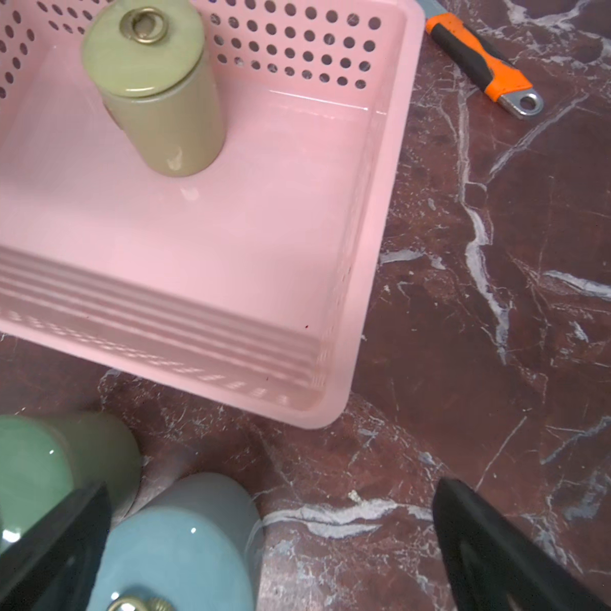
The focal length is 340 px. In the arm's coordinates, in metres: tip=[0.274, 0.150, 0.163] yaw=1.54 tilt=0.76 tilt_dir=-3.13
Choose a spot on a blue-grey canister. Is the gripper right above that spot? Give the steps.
Blue-grey canister: at (180, 534)
Where the gripper would land: (278, 447)
Error right in the image ≈ -0.042 m
Error up in the image ≈ -0.027 m
Image right, in the arm's axes = (cos(yaw), sin(yaw)) = (cos(1.54), sin(1.54)) = (0.031, 1.000)
Image up, in the arm's axes = (-sin(yaw), cos(yaw)) = (-1.000, 0.031)
Move = error right · image right + error up · image up = -0.042 · (0.031, 1.000) + (-0.027) · (-1.000, 0.031) = (0.026, -0.043) m
Target = tip + move = (0.274, 0.150) + (0.026, -0.043) = (0.300, 0.107) m
Distance to move = √(0.026² + (-0.043)²) = 0.050 m
Lined up (within 0.02 m)? 0.050 ≥ 0.02, so no
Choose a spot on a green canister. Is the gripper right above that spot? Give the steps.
Green canister: at (1, 475)
Where the gripper would land: (278, 447)
Error right in the image ≈ -0.127 m
Error up in the image ≈ -0.006 m
Image right, in the arm's axes = (cos(yaw), sin(yaw)) = (cos(1.54), sin(1.54)) = (0.031, 1.000)
Image up, in the arm's axes = (-sin(yaw), cos(yaw)) = (-1.000, 0.031)
Move = error right · image right + error up · image up = -0.127 · (0.031, 1.000) + (-0.006) · (-1.000, 0.031) = (0.002, -0.127) m
Target = tip + move = (0.274, 0.150) + (0.002, -0.127) = (0.276, 0.023) m
Distance to move = √(0.002² + (-0.127)²) = 0.127 m
Lined up (within 0.02 m)? 0.127 ≥ 0.02, so no
